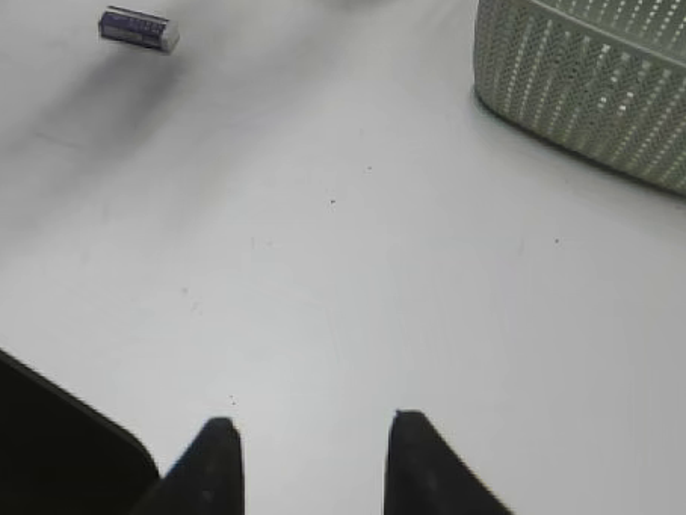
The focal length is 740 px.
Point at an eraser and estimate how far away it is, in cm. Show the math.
Pixel: (138, 27)
Edge pixels: (100, 20), (177, 38)
Apparent size = √((177 - 100)² + (38 - 20)²) = 79 px
Physical size ≈ 4.8 cm
Distance = focal length · physical size / apparent size = 740 · 4.8 / 79 = 45.0 cm
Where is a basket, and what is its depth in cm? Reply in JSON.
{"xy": [624, 88], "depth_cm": 40.0}
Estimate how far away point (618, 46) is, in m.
0.381
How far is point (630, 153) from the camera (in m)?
0.433
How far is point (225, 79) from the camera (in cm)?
46.8
